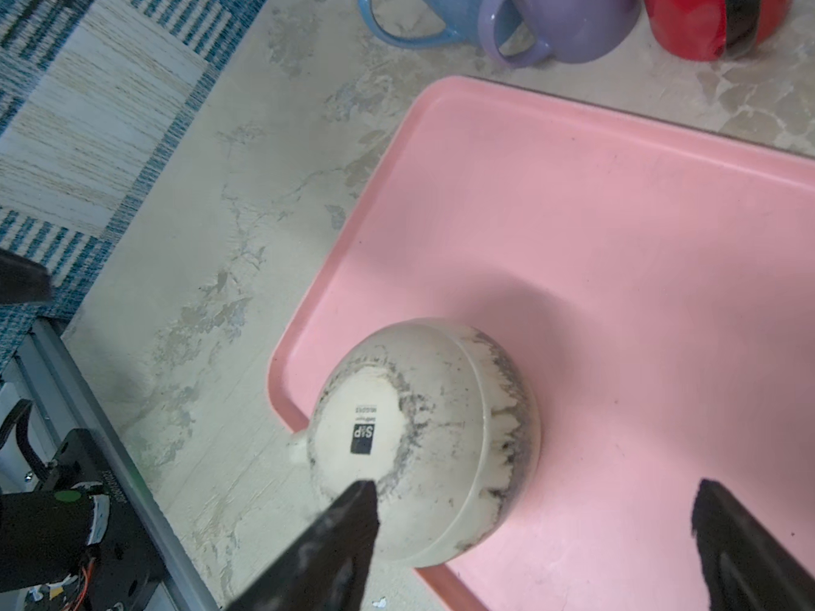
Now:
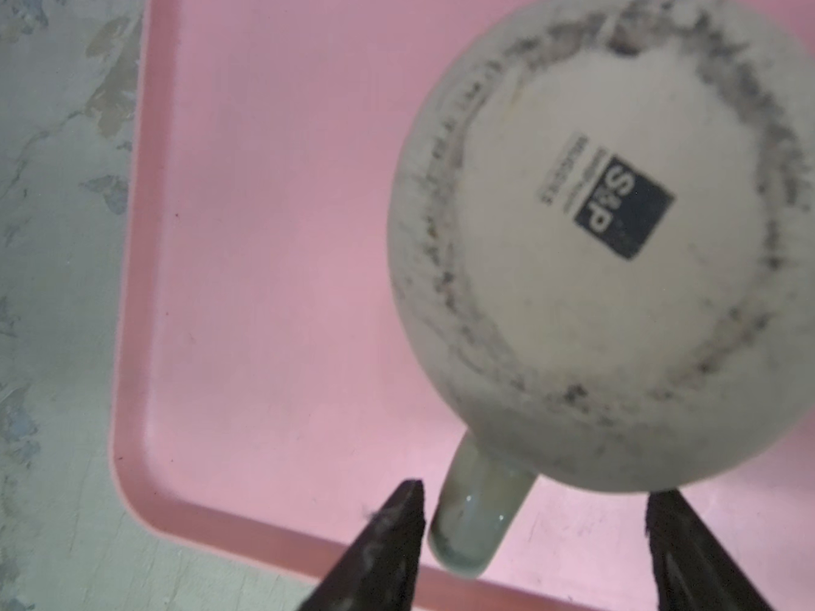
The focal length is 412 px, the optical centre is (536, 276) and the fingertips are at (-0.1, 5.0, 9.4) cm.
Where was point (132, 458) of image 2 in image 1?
[280, 362]
